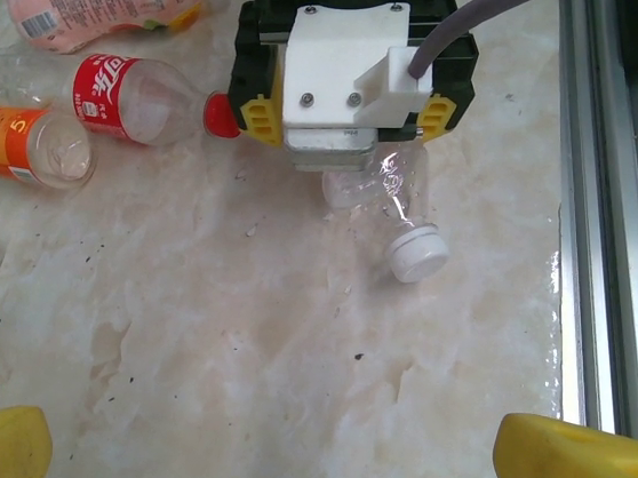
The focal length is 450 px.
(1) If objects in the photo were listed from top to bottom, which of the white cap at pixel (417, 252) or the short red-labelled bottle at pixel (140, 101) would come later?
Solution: the white cap
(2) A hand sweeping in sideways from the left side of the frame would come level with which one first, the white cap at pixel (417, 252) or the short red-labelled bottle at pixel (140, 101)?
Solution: the short red-labelled bottle
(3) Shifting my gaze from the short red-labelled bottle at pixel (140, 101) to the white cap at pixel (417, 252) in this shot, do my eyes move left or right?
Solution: right
